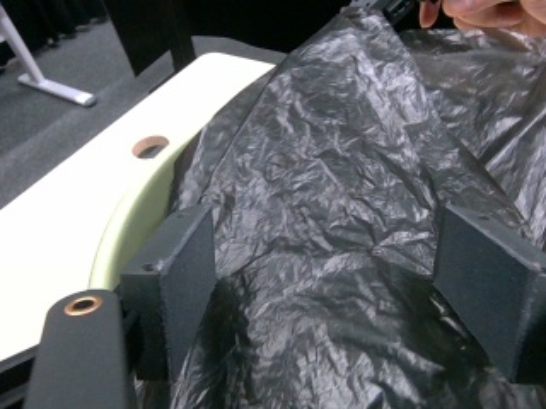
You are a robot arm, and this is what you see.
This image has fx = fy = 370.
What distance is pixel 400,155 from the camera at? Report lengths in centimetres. It's 16.4 cm away.
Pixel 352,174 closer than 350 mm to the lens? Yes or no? yes
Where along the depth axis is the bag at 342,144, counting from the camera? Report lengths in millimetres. The bag at 342,144 sits about 171 mm away.
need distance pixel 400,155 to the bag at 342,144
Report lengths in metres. My estimate is 0.027 m.
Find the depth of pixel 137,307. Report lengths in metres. It's roughly 0.072 m from the lens.
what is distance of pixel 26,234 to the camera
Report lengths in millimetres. About 416 mm.
